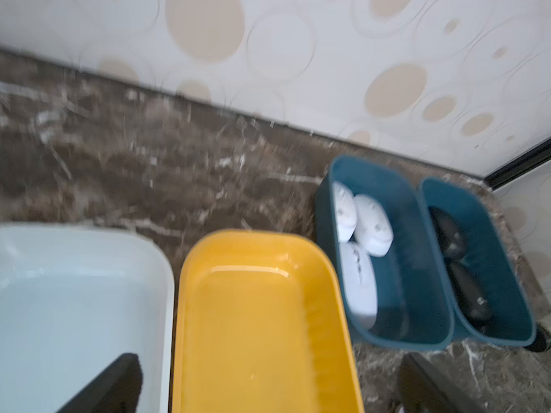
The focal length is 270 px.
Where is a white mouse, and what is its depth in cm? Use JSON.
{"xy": [374, 235], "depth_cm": 39.2}
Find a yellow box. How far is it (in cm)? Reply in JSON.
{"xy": [267, 385], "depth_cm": 28.1}
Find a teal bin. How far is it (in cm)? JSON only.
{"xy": [414, 319], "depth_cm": 37.1}
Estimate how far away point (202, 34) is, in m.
0.38
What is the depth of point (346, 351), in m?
0.26
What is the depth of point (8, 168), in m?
0.28
